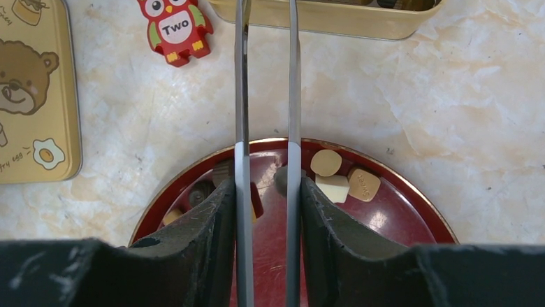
**Question:** With col = 1 - int(2 * x / width), which index would the bear-printed tan lid located at [30, 107] get, column 0 or column 1?
**Answer:** Column 1.

**Question:** To approach the bear-printed tan lid located at [30, 107] from its side facing away from the gripper, should you come in from the left or right, in the camera's view?
**Answer:** Left.

